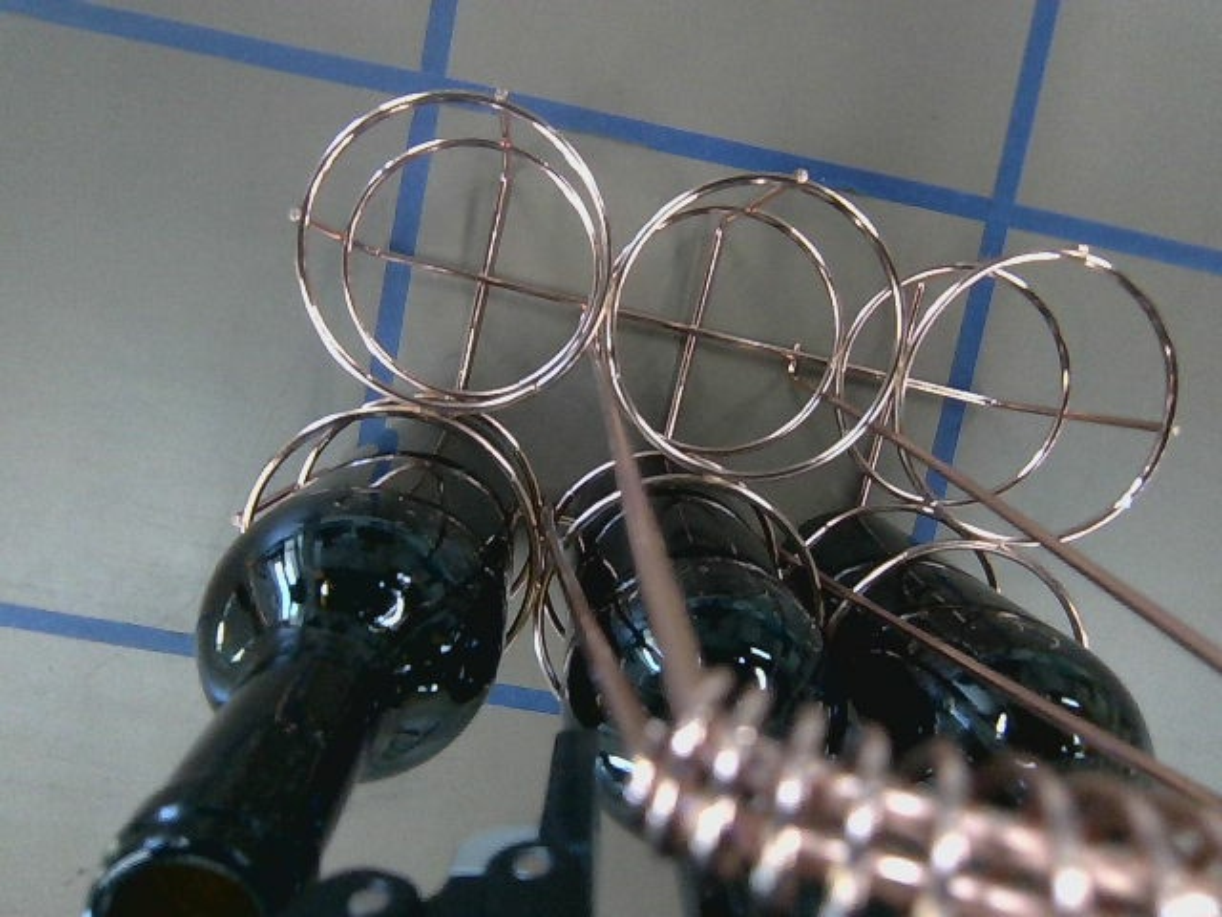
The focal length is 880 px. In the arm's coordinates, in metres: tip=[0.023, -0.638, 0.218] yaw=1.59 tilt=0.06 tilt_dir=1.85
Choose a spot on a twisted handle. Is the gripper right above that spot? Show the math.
Twisted handle: at (860, 812)
Spot straight below the gripper: (680, 777)
Offset right in the picture ≈ 0.024 m
Offset up in the picture ≈ 0.007 m, ignoring height (the point only appears below the landing spot because of the viewpoint)
Picture right, in the arm's axes = (cos(yaw), sin(yaw)) = (cos(1.59), sin(1.59)) = (-0.019, 1.000)
Picture up, in the arm's axes = (-sin(yaw), cos(yaw)) = (-1.000, -0.019)
Move = offset right × picture right + offset up × picture up = 0.024 × (-0.019, 1.000) + 0.007 × (-1.000, -0.019) = (-0.007, 0.024) m
Goal = tip + move = (0.023, -0.638) + (-0.007, 0.024) = (0.016, -0.614) m
Distance to move = √((-0.007)² + 0.024²) = 0.025 m
Lined up (within 0.02 m)? 0.025 ≥ 0.02, so no
